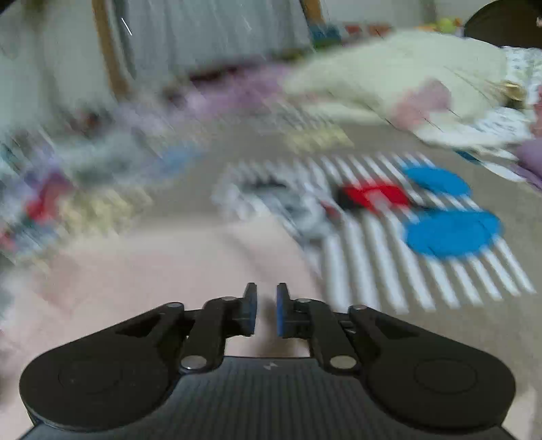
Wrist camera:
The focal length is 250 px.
### Give the depth of the spot at (211, 207) relative to the camera.
13.5 inches

### Give the depth of the spot at (415, 332) relative to the camera.
2.5 inches

### Give the depth of the spot at (367, 162) relative to the camera.
14.6 inches

### Give the depth of the spot at (416, 185) relative to the camera.
11.4 inches

### Give the depth of the spot at (286, 277) relative to the camera.
8.2 inches

### Give the depth of the spot at (323, 60) relative to the camera.
28.9 inches

